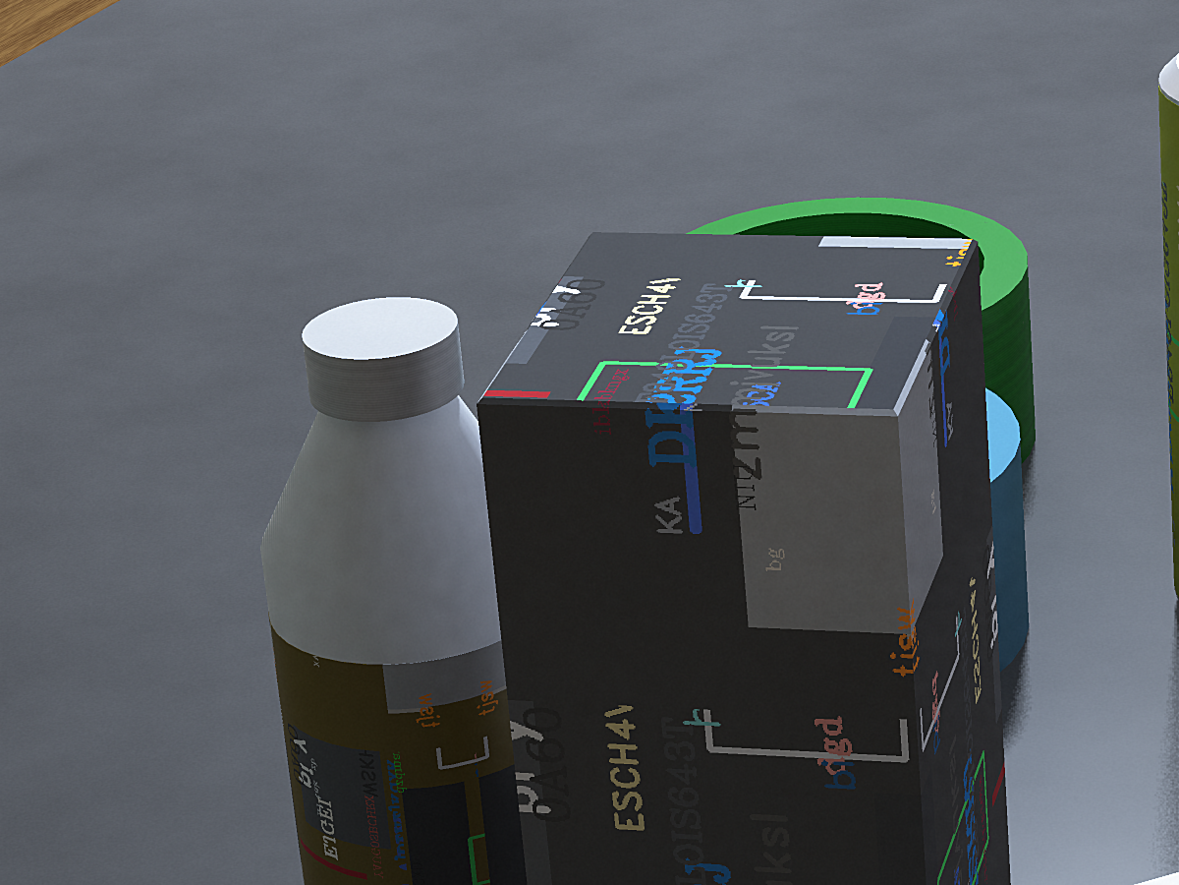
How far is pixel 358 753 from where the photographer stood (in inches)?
32.24

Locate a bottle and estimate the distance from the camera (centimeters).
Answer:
(391, 614), 80.4 centimeters

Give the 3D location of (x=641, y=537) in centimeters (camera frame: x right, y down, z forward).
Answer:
(0.8, 1.5, 67.4)

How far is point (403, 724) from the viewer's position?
2.669 feet

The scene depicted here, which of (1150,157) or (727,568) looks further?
(1150,157)

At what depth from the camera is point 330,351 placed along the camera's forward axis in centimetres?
80.1

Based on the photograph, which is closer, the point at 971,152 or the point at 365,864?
the point at 365,864

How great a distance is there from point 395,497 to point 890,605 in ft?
0.53

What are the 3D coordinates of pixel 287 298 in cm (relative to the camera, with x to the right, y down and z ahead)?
(-8.7, -4.1, 121.0)

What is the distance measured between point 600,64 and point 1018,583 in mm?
440

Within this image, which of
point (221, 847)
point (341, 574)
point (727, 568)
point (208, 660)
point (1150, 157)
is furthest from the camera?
point (1150, 157)

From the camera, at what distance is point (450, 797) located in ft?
2.69

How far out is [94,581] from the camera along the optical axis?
3.446 feet

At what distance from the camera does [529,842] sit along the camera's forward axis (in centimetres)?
70.4

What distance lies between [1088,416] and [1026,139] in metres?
0.20

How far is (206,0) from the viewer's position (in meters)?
1.47

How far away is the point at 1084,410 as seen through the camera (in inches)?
43.03

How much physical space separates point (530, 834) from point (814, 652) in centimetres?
6.3
